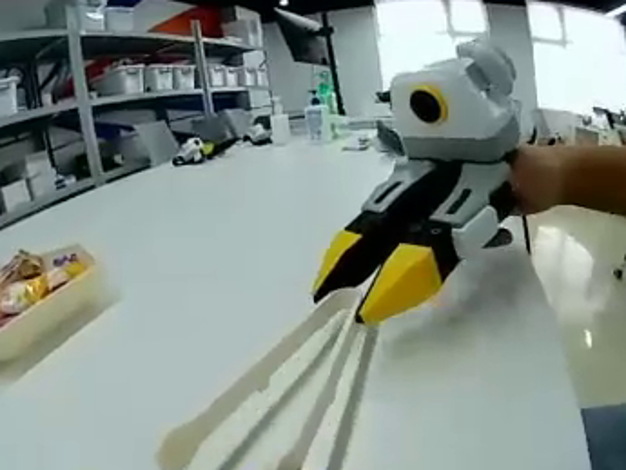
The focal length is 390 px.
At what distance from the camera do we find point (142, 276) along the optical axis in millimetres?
341

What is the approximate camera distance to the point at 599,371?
1178mm

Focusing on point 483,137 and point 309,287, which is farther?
point 309,287

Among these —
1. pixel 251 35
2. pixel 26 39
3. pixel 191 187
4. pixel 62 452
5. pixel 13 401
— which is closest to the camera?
pixel 62 452

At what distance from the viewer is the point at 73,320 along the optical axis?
0.27 metres

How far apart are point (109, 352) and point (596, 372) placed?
167.8 centimetres

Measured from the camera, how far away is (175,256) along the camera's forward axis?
1.251 ft

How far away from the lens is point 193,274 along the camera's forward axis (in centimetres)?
32.9

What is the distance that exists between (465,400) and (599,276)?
2498 mm

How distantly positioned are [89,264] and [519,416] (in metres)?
0.35

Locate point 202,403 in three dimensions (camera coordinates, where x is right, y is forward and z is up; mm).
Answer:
(-55, 172, -84)

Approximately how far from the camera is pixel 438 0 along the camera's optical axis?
4606mm

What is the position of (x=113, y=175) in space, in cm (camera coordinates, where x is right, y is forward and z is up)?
(-133.5, 233.9, 45.6)

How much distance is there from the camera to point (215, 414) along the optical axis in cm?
16.2

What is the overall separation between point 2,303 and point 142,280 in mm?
136

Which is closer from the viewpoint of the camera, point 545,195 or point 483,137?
point 483,137

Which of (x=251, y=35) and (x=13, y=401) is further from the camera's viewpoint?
(x=251, y=35)

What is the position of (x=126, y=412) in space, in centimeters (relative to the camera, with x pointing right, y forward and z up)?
(-9.7, 16.5, -9.0)

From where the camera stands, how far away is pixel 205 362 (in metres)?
0.21

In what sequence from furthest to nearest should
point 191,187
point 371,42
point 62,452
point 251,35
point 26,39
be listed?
point 371,42
point 251,35
point 26,39
point 191,187
point 62,452

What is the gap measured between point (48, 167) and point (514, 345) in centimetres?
274.8

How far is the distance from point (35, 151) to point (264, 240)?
110.87 inches

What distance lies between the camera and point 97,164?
7.222ft
